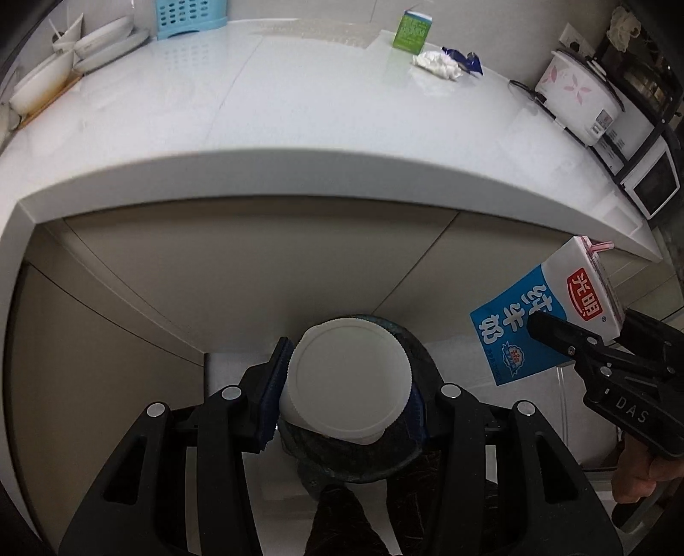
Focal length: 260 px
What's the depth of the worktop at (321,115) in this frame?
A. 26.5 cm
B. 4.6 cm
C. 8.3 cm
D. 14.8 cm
D

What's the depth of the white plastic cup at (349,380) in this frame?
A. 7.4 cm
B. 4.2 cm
A

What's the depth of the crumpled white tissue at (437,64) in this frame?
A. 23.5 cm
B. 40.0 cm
A

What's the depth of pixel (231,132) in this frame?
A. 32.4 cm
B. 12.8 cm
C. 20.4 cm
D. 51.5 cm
B

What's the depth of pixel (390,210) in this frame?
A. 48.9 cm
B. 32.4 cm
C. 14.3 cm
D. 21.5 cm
D

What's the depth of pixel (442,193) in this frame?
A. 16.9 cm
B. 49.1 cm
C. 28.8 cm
A

